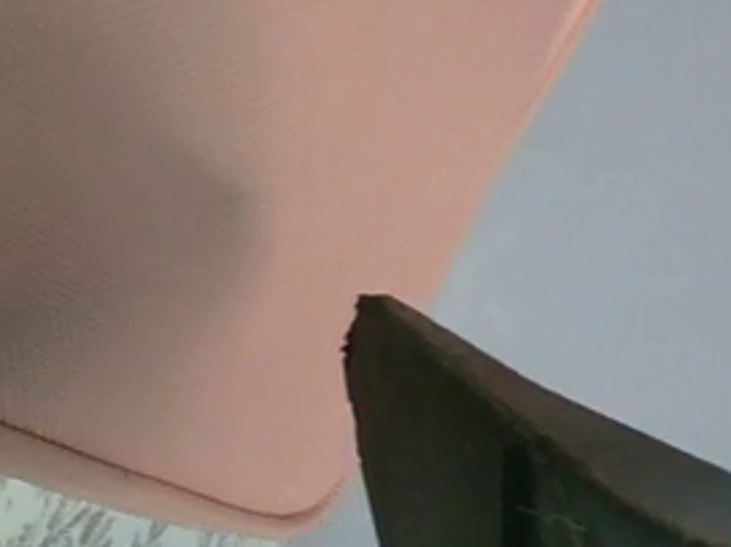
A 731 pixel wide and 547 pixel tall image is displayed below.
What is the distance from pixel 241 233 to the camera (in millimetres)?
159

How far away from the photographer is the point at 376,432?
0.140 meters

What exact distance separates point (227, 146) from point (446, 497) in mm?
55

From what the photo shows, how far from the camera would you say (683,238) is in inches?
19.99

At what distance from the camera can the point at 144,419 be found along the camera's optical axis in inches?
6.14

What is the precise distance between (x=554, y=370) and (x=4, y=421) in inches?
16.45

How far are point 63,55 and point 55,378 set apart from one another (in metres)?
0.041

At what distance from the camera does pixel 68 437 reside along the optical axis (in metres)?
0.143

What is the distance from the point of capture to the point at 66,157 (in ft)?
0.402

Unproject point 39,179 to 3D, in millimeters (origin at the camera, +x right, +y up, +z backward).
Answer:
(-35, 10, -121)

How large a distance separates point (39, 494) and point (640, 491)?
295mm

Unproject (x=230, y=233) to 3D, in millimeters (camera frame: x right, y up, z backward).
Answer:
(-18, 5, -157)

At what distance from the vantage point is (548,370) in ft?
1.748

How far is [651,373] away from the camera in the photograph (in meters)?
0.517

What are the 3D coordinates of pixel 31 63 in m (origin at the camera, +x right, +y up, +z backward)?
(-0.033, 0.021, -0.112)

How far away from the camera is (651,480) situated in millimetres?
95
